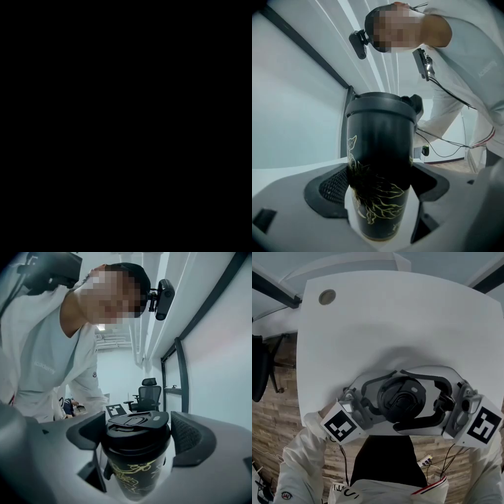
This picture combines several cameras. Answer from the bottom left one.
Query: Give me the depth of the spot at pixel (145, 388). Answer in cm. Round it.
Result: ~152 cm
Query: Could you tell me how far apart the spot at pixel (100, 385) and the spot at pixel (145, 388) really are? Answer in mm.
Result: ~2217 mm
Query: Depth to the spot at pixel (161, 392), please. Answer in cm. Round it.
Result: ~178 cm
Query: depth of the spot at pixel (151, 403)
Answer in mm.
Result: ~1310 mm
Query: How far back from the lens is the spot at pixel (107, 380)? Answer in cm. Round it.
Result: ~316 cm
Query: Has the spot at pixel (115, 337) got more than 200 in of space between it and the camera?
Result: no
